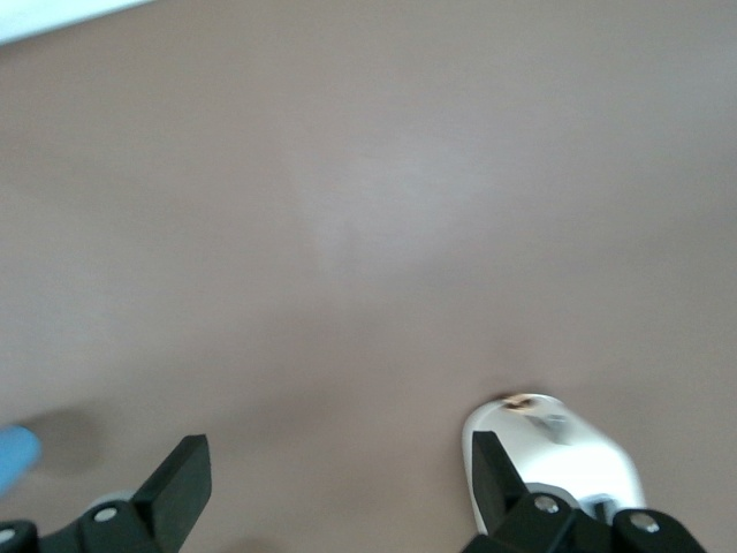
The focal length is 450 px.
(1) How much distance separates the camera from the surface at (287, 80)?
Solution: 21.6 inches
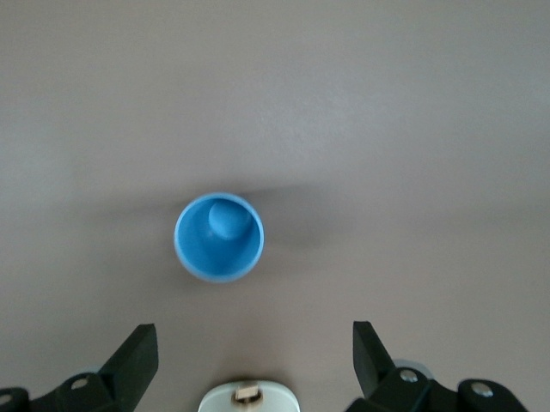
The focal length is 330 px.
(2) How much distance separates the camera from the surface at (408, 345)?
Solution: 17.6 inches
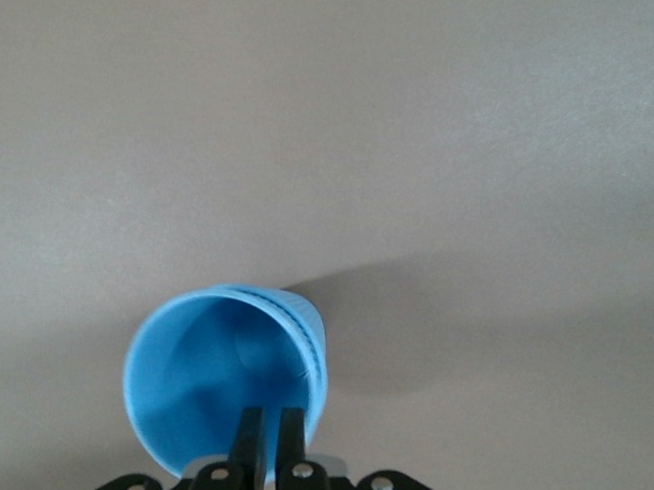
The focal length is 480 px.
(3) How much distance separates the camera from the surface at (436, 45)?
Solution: 11.5 inches
